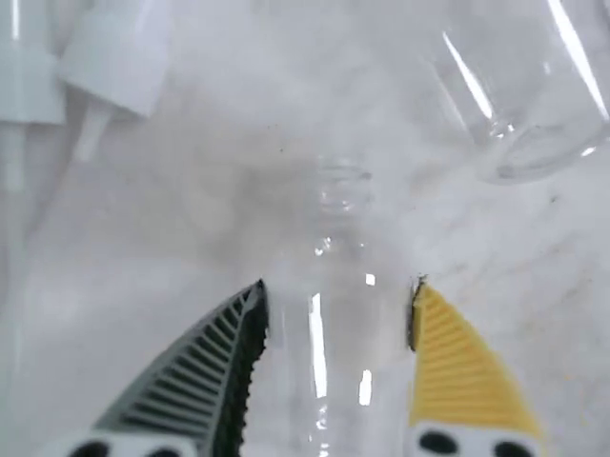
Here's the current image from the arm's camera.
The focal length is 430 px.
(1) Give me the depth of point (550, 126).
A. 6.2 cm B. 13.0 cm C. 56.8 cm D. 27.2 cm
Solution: B.
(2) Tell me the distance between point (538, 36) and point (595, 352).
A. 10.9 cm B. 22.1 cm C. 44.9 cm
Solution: A.
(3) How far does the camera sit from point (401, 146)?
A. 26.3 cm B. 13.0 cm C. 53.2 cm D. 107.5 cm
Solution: B.
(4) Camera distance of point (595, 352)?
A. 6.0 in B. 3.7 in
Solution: A.
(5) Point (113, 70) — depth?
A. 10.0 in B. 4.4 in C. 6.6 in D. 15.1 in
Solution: B.
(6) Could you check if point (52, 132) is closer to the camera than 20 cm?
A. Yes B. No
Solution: A.
